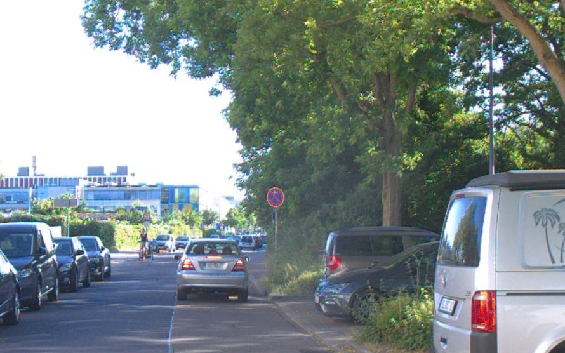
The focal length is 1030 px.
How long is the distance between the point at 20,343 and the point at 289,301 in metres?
10.7

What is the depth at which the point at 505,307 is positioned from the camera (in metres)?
8.22

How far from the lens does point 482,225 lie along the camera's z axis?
8.57 meters

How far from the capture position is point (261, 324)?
18405 mm

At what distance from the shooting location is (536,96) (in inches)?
1546

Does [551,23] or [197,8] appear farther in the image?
[197,8]

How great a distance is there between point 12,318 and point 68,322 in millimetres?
999

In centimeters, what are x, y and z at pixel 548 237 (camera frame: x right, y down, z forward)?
(209, 46, 831)

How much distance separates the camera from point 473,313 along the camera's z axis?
861cm

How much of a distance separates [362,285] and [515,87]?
25.3 metres

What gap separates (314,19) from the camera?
18044mm

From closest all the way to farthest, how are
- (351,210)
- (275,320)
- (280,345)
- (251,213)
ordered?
1. (280,345)
2. (275,320)
3. (351,210)
4. (251,213)

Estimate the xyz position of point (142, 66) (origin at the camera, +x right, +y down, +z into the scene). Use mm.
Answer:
(-4260, -3184, 31185)

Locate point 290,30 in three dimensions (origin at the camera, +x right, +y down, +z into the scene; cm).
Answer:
(13, -246, 1848)

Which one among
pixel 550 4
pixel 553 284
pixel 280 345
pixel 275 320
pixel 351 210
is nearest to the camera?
pixel 553 284

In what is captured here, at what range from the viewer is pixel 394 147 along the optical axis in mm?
27112

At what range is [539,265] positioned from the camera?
824 cm

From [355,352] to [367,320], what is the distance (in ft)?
3.39

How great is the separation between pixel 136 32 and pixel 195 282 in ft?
34.2

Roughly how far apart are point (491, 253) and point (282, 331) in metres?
9.05

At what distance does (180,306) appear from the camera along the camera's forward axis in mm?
22502

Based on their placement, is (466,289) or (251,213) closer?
(466,289)

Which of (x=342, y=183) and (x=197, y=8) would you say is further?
(x=342, y=183)
